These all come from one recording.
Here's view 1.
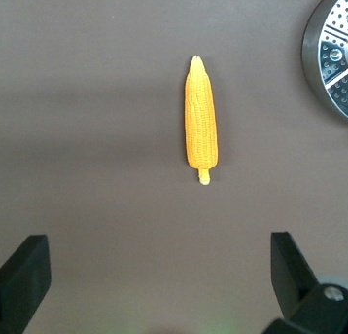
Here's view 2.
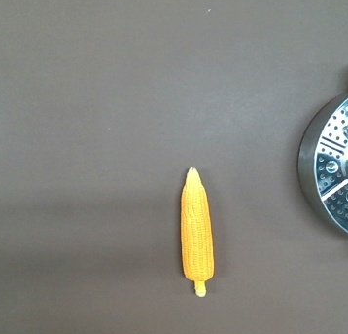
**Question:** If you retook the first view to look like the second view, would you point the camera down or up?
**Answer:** up

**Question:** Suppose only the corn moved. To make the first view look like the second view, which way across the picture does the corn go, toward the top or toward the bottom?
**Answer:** toward the bottom

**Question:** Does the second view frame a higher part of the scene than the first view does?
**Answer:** yes

